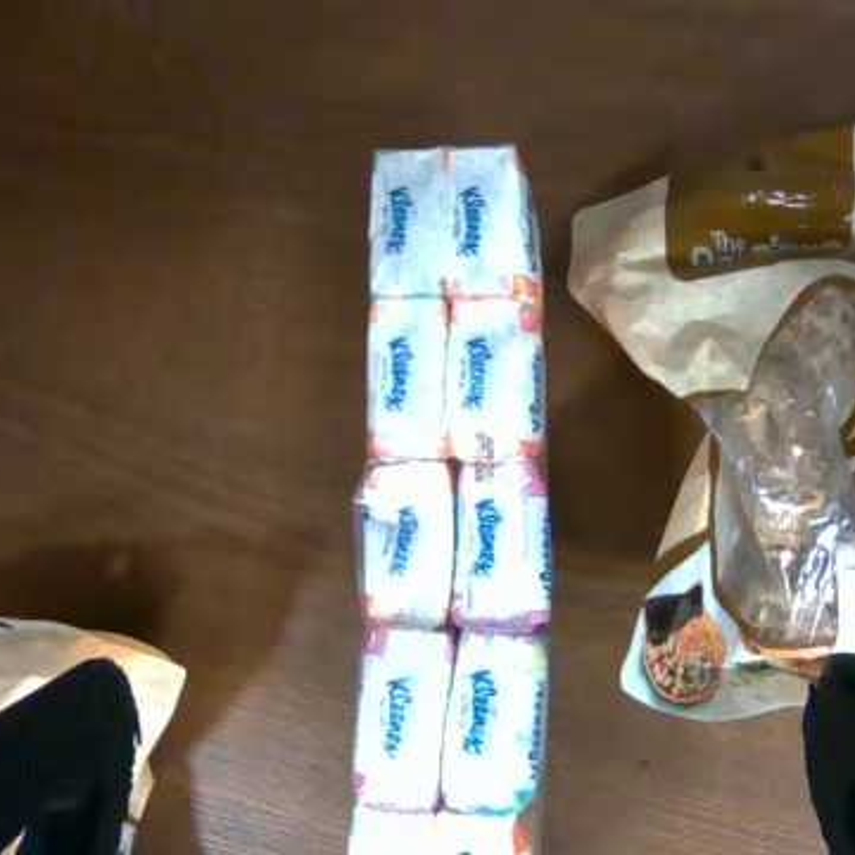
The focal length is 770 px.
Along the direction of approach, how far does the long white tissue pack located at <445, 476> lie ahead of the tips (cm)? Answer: 14.8 cm.
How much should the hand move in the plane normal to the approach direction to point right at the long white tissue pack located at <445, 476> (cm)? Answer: 1.6 cm left, then 5.2 cm down.
